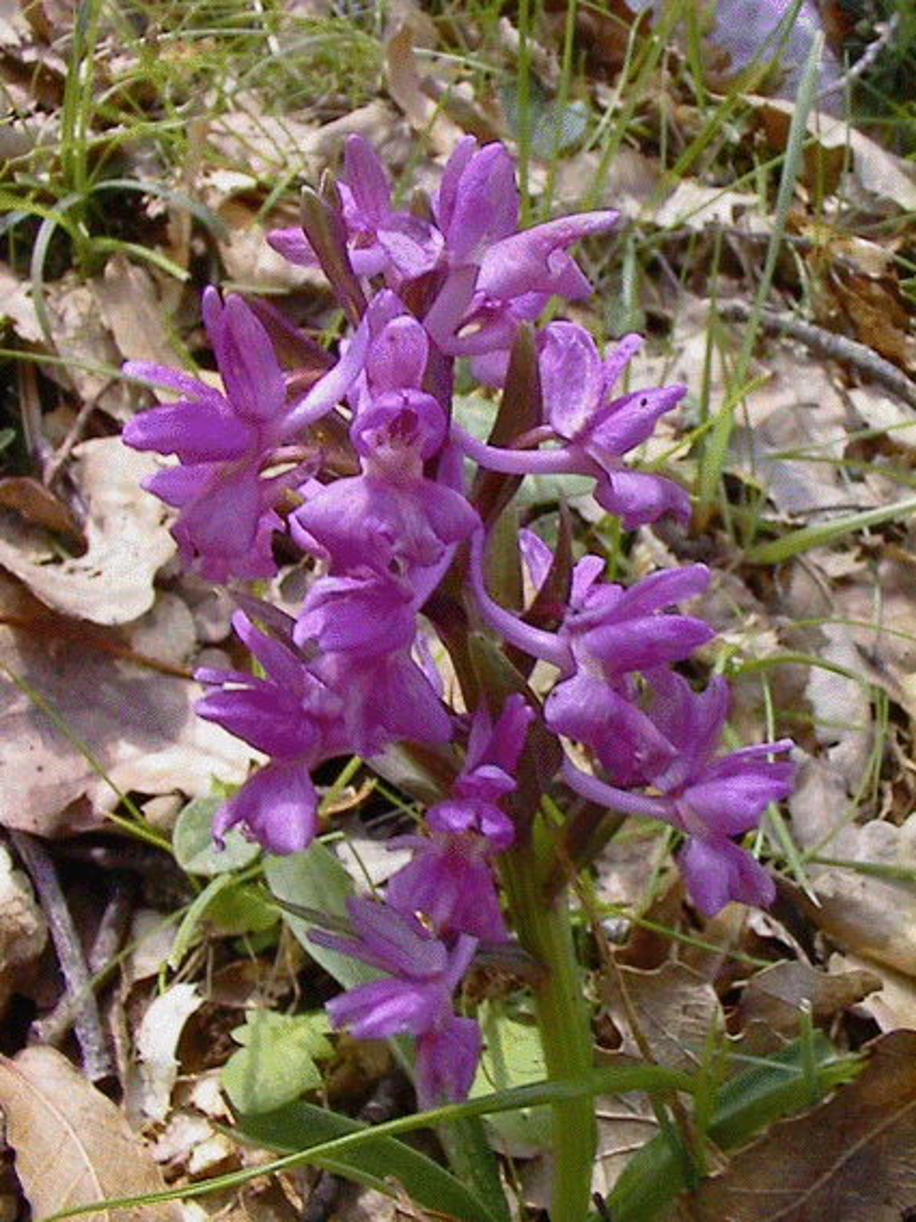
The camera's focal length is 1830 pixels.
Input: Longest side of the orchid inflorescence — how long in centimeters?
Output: 7.5 cm
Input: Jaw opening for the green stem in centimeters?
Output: 0.4 cm
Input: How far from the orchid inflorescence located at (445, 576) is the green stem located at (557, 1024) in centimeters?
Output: 4.2 cm
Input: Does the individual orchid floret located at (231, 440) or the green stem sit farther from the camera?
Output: the green stem
